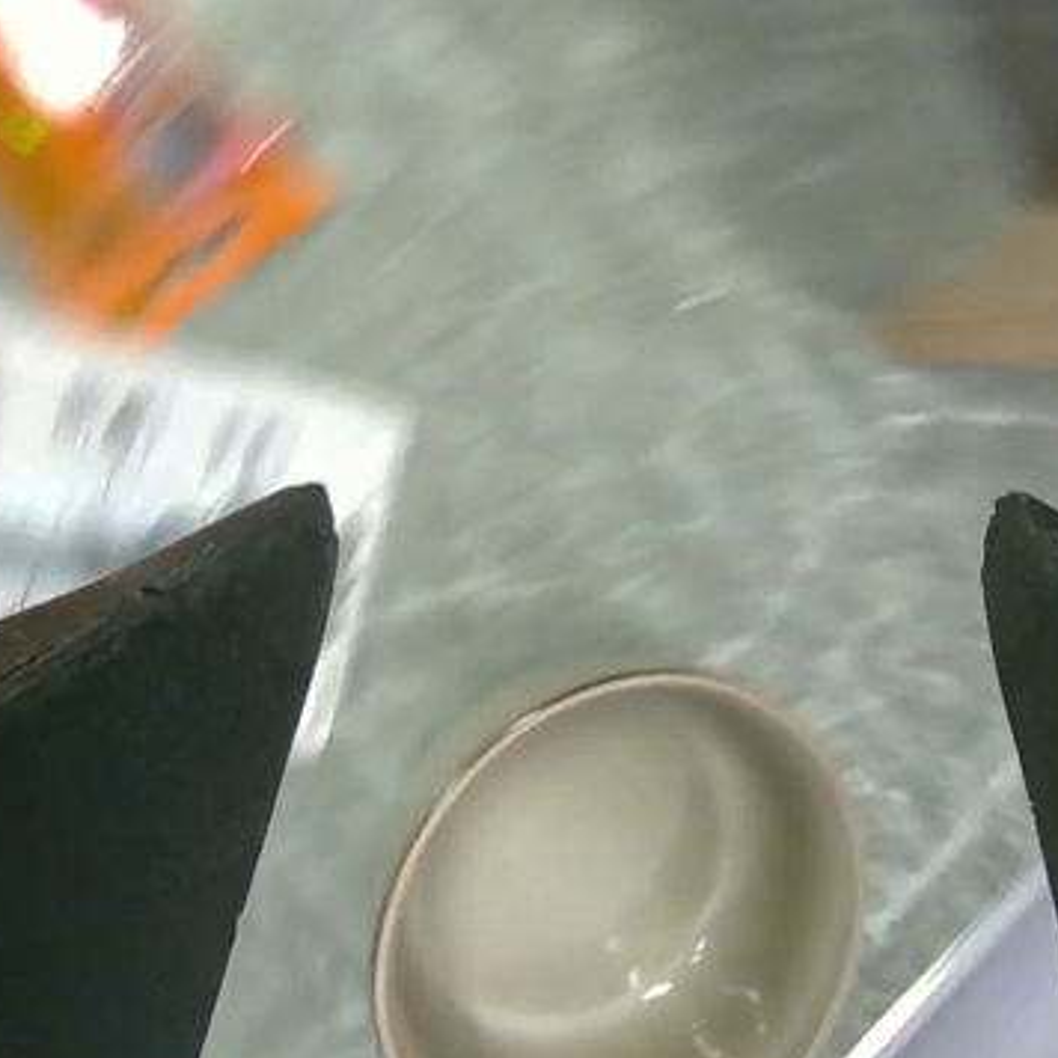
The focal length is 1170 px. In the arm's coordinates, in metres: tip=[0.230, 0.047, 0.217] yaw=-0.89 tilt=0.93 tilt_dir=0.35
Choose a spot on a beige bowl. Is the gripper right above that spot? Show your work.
Beige bowl: pixel (625, 899)
Going straight down, the gripper lands at: (392, 421)
Offset right in the image ≈ 0.071 m
Offset up in the image ≈ -0.155 m
Image right, in the arm's axes = (cos(yaw), sin(yaw)) = (cos(-0.89), sin(-0.89)) = (0.629, -0.777)
Image up, in the arm's axes = (-sin(yaw), cos(yaw)) = (0.777, 0.629)
Move = offset right × image right + offset up × image up = 0.071 × (0.629, -0.777) + (-0.155) × (0.777, 0.629) = (-0.076, -0.153) m
Goal = tip + move = (0.230, 0.047) + (-0.076, -0.153) = (0.154, -0.106) m
Distance to move = √((-0.076)² + (-0.153)²) = 0.171 m
Lined up (within 0.02 m)? 0.171 ≥ 0.02, so no
